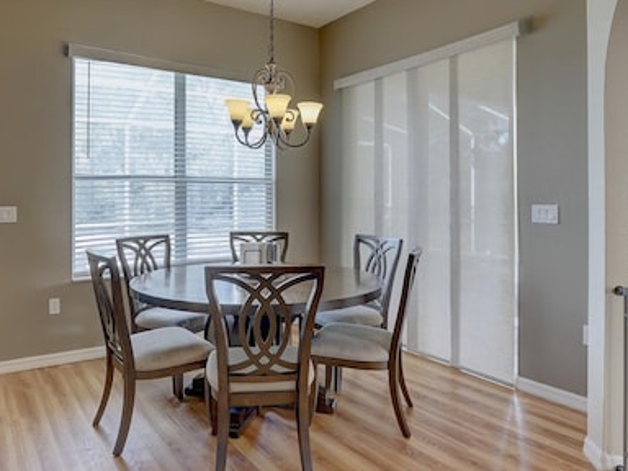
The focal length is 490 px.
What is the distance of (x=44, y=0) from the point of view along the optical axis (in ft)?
10.9

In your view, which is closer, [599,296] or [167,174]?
[599,296]

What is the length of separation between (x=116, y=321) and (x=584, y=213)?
8.52ft

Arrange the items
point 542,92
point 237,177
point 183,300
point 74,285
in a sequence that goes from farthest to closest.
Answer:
1. point 237,177
2. point 74,285
3. point 542,92
4. point 183,300

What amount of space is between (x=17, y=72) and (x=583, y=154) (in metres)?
3.73

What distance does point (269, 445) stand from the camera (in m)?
2.50

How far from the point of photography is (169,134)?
4047mm

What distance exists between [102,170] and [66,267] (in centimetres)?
79

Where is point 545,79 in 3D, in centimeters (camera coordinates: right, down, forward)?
(140, -96, 307)

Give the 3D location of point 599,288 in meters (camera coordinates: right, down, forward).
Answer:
(1.28, 0.23, 2.38)

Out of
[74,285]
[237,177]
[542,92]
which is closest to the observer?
[542,92]

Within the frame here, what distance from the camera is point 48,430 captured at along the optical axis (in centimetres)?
255

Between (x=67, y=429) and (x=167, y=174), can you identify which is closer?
(x=67, y=429)

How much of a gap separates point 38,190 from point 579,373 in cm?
371

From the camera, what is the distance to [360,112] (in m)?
4.41

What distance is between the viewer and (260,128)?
4770 millimetres

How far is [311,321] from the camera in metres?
2.09

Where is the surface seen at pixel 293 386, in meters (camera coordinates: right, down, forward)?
(-0.10, 0.65, 2.19)

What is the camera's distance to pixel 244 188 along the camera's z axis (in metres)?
4.55

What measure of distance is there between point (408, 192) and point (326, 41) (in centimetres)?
185

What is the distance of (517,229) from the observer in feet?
10.8

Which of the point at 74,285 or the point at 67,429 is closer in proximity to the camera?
the point at 67,429

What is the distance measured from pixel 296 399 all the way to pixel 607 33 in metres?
2.12
